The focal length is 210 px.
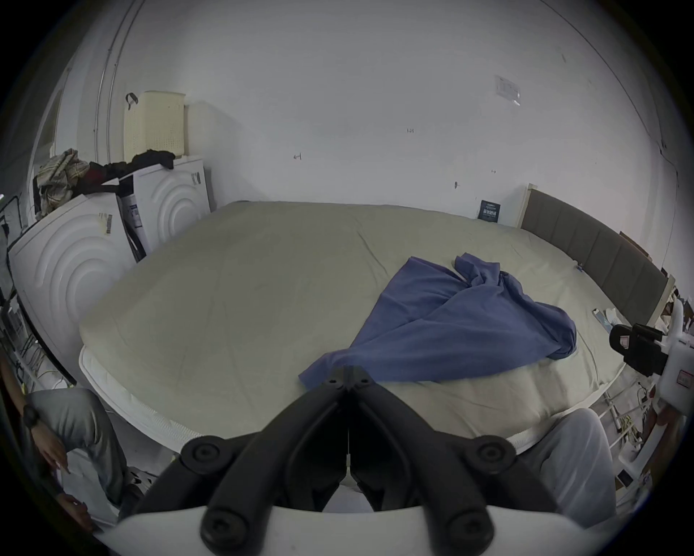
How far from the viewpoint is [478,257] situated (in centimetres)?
57.1

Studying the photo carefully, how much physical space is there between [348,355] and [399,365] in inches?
3.07

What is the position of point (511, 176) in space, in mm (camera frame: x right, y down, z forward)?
(1125, -699, 998)

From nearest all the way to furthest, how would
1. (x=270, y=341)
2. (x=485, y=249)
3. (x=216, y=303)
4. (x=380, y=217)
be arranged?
1. (x=270, y=341)
2. (x=216, y=303)
3. (x=485, y=249)
4. (x=380, y=217)

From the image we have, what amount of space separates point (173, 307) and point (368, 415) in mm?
485

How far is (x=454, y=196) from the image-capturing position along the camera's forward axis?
113.3cm

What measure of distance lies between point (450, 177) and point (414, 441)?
1.368 meters

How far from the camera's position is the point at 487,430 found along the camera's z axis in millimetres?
188

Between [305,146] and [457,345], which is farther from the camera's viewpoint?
[305,146]

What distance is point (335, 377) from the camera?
0.312ft

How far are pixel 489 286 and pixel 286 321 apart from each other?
18.60 inches

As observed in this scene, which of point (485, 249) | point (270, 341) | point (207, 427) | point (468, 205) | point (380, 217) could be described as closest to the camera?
point (207, 427)

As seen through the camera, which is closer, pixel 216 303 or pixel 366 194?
pixel 216 303

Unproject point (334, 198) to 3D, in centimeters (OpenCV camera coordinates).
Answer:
(-7.5, -48.9, 118.5)

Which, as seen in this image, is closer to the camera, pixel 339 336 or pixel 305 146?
pixel 339 336

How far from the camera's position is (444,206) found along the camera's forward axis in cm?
117.2

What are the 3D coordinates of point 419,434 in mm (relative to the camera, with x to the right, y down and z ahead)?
(23, 51, 52)

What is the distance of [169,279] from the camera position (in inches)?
16.87

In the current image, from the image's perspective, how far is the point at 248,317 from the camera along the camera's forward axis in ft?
1.162

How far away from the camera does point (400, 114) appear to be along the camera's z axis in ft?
2.915

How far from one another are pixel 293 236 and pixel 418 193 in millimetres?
871

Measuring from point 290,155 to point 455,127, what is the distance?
1007 millimetres

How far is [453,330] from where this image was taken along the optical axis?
0.331m
